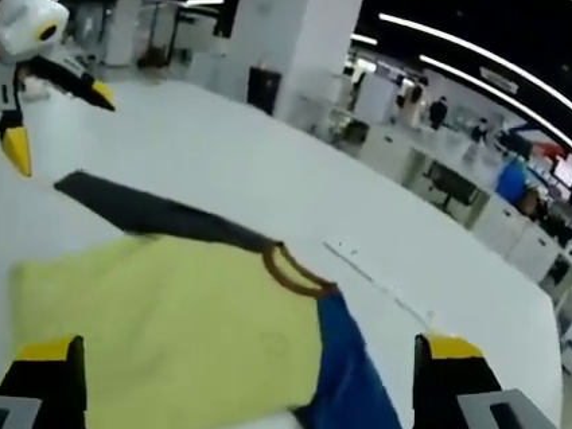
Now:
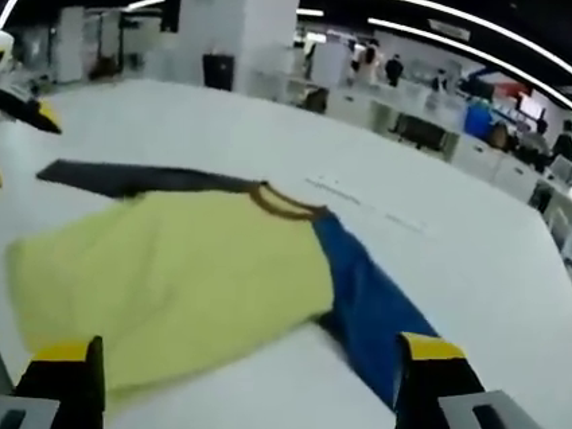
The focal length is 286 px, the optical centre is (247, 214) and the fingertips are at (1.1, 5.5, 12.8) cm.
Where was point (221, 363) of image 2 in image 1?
out of view
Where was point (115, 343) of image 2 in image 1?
[98, 397]
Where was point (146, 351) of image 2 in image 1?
[126, 410]
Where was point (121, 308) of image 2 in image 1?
[111, 361]
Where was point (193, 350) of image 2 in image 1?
[169, 418]
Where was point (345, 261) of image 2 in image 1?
[338, 351]
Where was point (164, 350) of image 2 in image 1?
[143, 413]
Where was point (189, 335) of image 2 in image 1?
[168, 403]
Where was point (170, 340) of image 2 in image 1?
[150, 405]
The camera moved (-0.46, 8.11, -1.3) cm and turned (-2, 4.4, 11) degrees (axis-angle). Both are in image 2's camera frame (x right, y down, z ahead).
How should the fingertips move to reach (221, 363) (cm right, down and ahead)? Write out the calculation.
In image 1: out of view, so can't triangulate
Depth by eye: about 22.6 cm
Right of the camera: about -2.3 cm
Down from the camera: about 13.2 cm
Offset = (right, down, depth) - fingertips = (-2.3, 13.2, 22.6) - (1.1, 5.5, 12.8) = (-3.4, 7.7, 9.8) cm
If I closed now, would that point be between the fingertips? no
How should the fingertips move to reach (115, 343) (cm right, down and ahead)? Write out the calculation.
In image 1: (98, 397)
Lens distortion: too large to triangulate
Depth by eye: about 21.2 cm
Right of the camera: about -11.6 cm
Down from the camera: about 11.3 cm
Offset = (right, down, depth) - fingertips = (-11.6, 11.3, 21.2) - (1.1, 5.5, 12.8) = (-12.7, 5.8, 8.4) cm
If I closed now, would that point be between the fingertips? no
